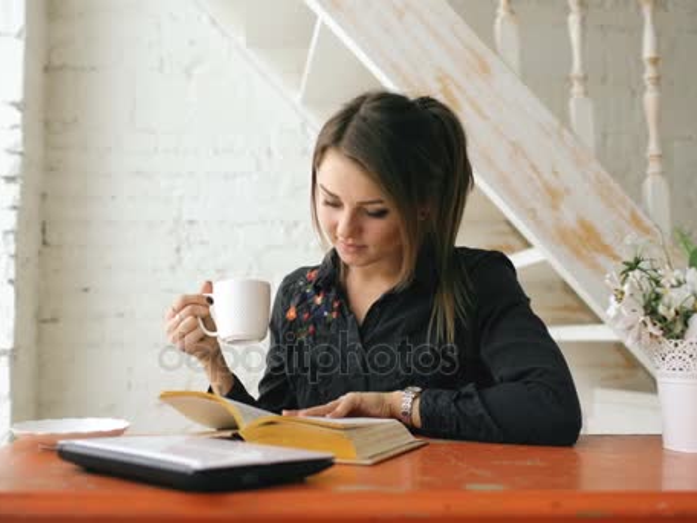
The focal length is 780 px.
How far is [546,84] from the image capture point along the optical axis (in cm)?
258

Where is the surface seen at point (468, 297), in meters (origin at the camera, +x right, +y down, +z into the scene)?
(0.21, 0.06, 1.38)

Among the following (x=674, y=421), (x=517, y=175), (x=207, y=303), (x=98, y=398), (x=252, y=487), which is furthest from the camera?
(x=98, y=398)

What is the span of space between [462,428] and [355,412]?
16cm

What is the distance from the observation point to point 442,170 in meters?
1.43

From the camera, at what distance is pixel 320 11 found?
5.75ft

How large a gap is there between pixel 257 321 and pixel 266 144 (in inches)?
50.0

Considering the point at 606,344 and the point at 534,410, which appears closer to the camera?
the point at 534,410

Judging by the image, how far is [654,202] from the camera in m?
1.84

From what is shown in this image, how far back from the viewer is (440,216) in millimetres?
1463

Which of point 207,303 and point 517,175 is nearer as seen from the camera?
point 207,303

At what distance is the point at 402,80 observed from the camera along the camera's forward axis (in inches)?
69.4

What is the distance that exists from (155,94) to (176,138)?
0.49 ft

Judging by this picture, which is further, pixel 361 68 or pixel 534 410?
pixel 361 68

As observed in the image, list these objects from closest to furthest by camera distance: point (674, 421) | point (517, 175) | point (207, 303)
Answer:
point (674, 421), point (207, 303), point (517, 175)

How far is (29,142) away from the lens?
2.09 m

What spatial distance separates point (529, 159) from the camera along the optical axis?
1803 mm

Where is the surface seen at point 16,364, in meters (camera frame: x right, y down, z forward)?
(-0.87, 0.27, 2.00)

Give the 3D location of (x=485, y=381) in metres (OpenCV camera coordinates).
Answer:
(0.24, 0.22, 1.41)

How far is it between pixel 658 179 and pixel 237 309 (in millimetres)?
1148

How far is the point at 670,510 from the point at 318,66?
5.30 feet

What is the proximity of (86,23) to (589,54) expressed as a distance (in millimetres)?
1596

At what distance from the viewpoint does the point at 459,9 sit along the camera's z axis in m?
2.61
